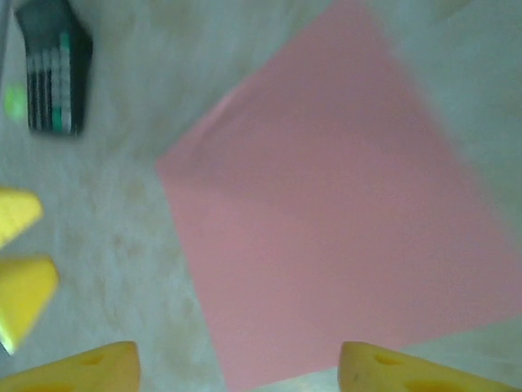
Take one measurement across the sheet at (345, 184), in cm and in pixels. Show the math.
True span ≈ 19.5 cm
Edge pixels: (179, 240), (451, 149)
Apparent span = √((451 - 179)² + (240 - 149)²) = 287 px
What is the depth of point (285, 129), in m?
0.23
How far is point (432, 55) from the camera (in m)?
0.18
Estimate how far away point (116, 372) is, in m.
0.08
